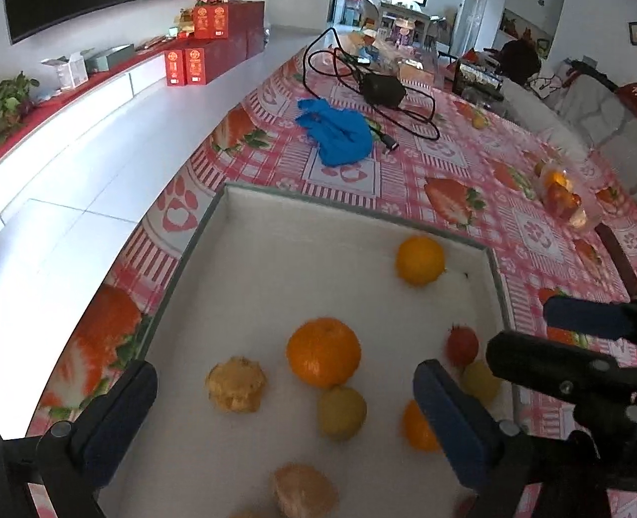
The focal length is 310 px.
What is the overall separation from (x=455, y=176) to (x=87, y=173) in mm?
1417

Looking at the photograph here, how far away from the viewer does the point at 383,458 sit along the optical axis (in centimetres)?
13.8

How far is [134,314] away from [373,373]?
148 millimetres

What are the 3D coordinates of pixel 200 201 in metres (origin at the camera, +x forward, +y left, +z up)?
(0.229, 0.093, 0.047)

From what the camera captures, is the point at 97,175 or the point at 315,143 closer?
the point at 315,143

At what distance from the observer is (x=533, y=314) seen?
0.226 metres

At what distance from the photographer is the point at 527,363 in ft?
0.279

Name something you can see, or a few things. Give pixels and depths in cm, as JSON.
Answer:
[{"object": "bumpy tan fruit", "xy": [236, 384], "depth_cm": 13.1}, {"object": "white tray", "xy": [292, 255], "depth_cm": 21.6}, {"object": "large orange", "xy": [323, 352], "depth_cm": 14.3}, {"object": "blue cloth", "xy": [337, 132], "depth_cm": 33.4}, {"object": "yellow-orange fruit", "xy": [419, 259], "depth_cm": 20.2}, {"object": "small red tomato", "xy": [462, 344], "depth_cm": 17.5}]

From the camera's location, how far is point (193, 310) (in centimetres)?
17.5

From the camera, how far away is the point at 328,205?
0.700 feet

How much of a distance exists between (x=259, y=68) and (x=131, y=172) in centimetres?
163.5

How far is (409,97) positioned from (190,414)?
23.48 inches

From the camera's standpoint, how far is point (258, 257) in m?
0.210

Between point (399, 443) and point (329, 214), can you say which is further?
point (329, 214)

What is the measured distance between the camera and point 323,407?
0.444ft

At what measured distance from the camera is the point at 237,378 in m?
0.134

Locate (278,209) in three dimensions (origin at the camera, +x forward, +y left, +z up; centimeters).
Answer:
(21.7, 2.8, 3.6)

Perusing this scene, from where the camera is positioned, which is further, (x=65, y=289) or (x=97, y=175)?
(x=97, y=175)
